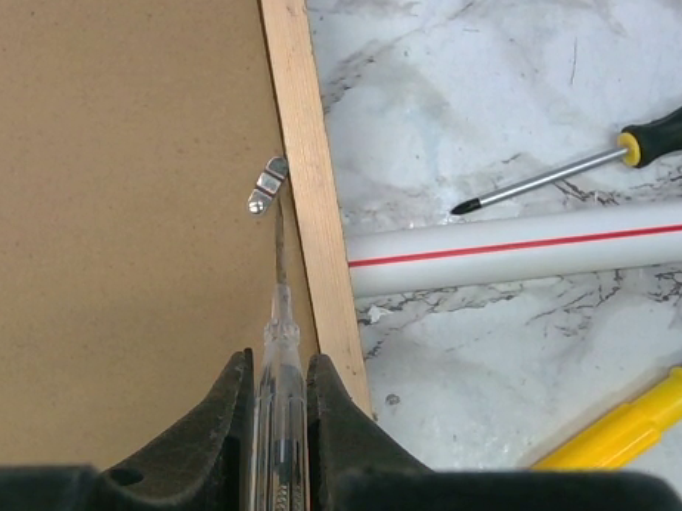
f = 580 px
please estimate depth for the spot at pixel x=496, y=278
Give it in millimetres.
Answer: 232 mm
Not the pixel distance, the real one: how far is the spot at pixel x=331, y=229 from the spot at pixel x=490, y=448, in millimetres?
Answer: 126 mm
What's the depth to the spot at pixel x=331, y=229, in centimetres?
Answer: 19.0 cm
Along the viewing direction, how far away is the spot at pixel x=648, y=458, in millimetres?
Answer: 247 mm
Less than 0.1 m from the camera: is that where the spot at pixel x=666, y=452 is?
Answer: Nope
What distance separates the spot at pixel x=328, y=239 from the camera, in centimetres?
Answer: 19.0 cm
